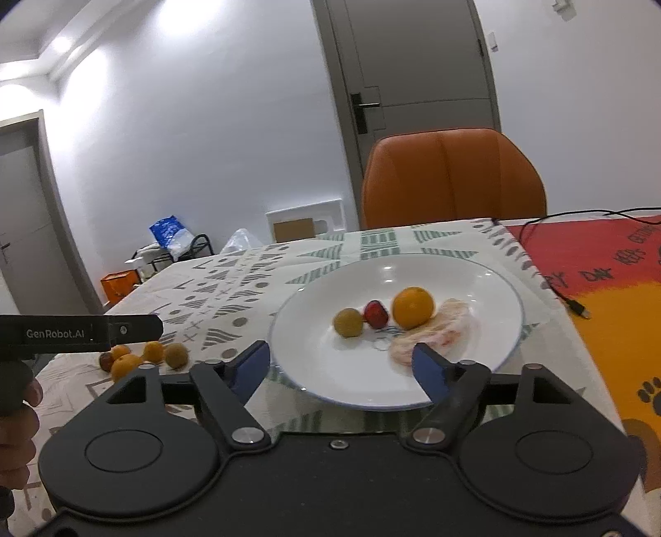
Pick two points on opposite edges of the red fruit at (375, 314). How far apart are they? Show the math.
Real span ≈ 2.5 cm
Opposite edges: (366, 305), (386, 324)
Span in the image = √((386 - 366)² + (324 - 305)²) = 28 px
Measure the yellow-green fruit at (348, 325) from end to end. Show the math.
Real span ≈ 2.6 cm
Opposite edges: (348, 308), (348, 337)
Span in the image = 337 - 308 = 29 px
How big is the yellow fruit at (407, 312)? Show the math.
Real span ≈ 3.7 cm
Opposite edges: (397, 323), (427, 292)
Span in the image = √((427 - 397)² + (323 - 292)²) = 43 px
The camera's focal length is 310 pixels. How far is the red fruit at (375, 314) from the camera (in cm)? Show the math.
Depth = focal length × real span / span in the image = 310 × 2.5 / 28 = 27.7 cm
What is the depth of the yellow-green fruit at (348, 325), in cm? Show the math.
Depth = focal length × real span / span in the image = 310 × 2.6 / 29 = 27.8 cm
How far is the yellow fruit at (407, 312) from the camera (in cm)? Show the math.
Depth = focal length × real span / span in the image = 310 × 3.7 / 43 = 26.7 cm
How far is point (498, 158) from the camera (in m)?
0.678
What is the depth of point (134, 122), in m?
1.628
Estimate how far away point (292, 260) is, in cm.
47.7
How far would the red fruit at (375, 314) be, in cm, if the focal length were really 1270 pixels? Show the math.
Depth = focal length × real span / span in the image = 1270 × 2.5 / 28 = 113.4 cm
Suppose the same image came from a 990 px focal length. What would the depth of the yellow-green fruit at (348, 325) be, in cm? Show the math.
Depth = focal length × real span / span in the image = 990 × 2.6 / 29 = 88.8 cm
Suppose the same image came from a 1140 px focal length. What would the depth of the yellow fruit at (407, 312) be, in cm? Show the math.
Depth = focal length × real span / span in the image = 1140 × 3.7 / 43 = 98.1 cm
